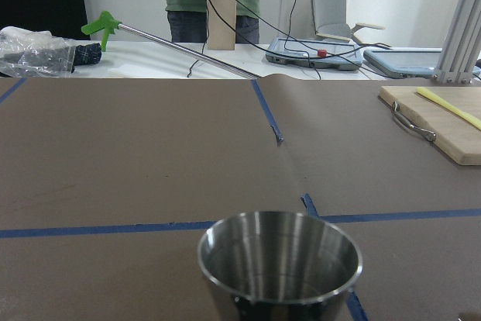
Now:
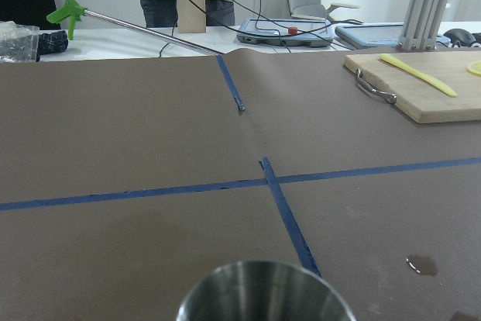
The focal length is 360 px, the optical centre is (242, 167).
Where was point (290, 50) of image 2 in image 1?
[319, 73]
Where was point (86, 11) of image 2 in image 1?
[120, 25]
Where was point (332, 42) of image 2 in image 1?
[361, 66]
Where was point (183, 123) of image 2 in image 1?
[223, 152]
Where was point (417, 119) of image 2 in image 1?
[458, 161]
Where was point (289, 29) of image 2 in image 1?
[318, 51]
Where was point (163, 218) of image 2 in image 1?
hidden
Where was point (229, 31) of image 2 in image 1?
[257, 50]
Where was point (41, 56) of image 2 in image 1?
[75, 67]
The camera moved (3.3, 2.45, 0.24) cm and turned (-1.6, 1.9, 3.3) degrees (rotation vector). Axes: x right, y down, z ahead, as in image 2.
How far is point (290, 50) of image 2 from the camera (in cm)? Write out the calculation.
Same point in image 1: (319, 73)
Lens distortion: small
With the camera's turn undone = (319, 73) rotated by (1.6, -1.9, -3.3) degrees = (301, 59)
Parallax in x = 301 − 290 = 11 px
Pixels from centre = 301 − 242 = 59 px
Depth = (focal length × move right − pixels from centre × move ahead) / parallax = (360 × 3.3 − 59 × 0.24) / 11 = (1188 − 14.16) / 11 = 1173.84 / 11 = 106.7 cm
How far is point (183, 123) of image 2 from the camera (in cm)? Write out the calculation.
Same point in image 1: (223, 152)
Lens distortion: small
With the camera's turn undone = (223, 152) rotated by (1.6, -1.9, -3.3) degrees = (210, 143)
Parallax in x = 210 − 183 = 27 px
Pixels from centre = 210 − 242 = -32 px
Depth = (focal length × move right − pixels from centre × move ahead) / parallax = (360 × 3.3 − (-32) × 0.24) / 27 = (1188 − (-7.68)) / 27 = 1195.68 / 27 = 44.3 cm
